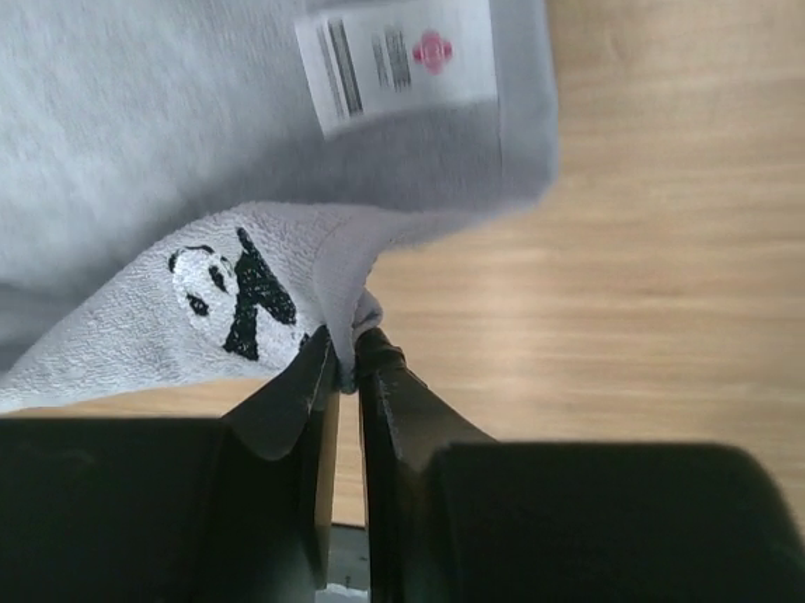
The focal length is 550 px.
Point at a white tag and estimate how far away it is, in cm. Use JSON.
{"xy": [410, 52], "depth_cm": 14.6}
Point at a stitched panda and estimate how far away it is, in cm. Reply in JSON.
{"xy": [239, 305], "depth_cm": 16.3}
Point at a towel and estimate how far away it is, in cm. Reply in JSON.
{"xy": [177, 133], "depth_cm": 17.8}
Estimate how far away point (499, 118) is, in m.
0.15
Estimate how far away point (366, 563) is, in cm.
40.9
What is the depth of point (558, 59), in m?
0.14
